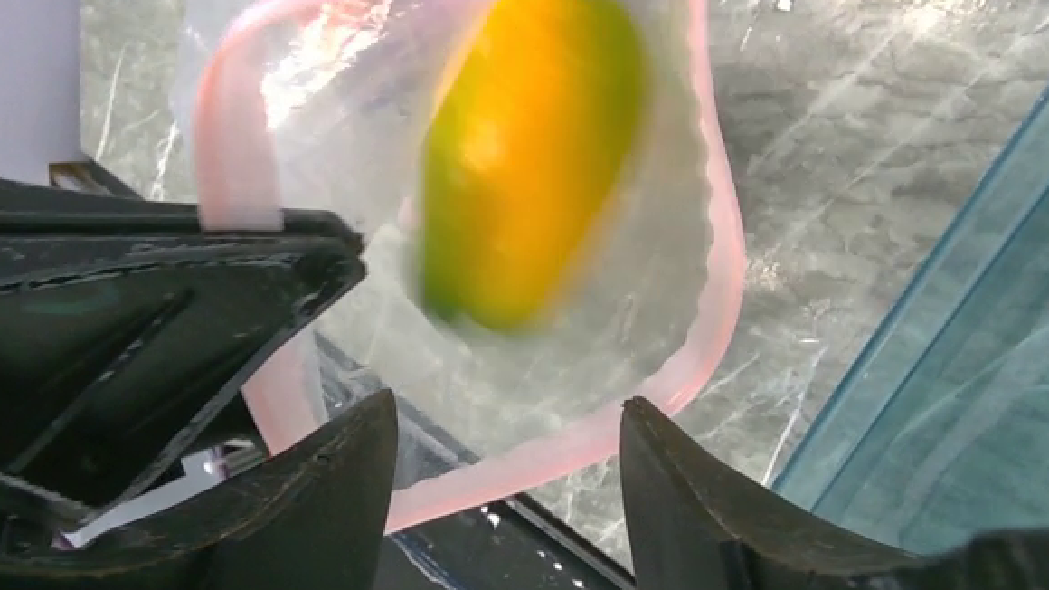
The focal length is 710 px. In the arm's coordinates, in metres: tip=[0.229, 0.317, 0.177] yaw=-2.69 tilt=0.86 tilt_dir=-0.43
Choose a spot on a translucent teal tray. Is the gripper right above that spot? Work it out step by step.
Translucent teal tray: pixel (955, 435)
Spot straight below the gripper: (772, 288)
Error right in the picture ≈ 0.069 m
Error up in the picture ≈ -0.044 m
Picture right, in the arm's axes = (cos(yaw), sin(yaw)) = (cos(-2.69), sin(-2.69)) = (-0.900, -0.436)
Picture up, in the arm's axes = (-sin(yaw), cos(yaw)) = (0.436, -0.900)
Move = error right × picture right + error up × picture up = 0.069 × (-0.900, -0.436) + (-0.044) × (0.436, -0.900) = (-0.081, 0.010) m
New position = tip + move = (0.229, 0.317) + (-0.081, 0.010) = (0.148, 0.327) m
Distance to move = √((-0.081)² + 0.010²) = 0.082 m
Lined up (within 0.02 m)? 0.082 ≥ 0.02, so no
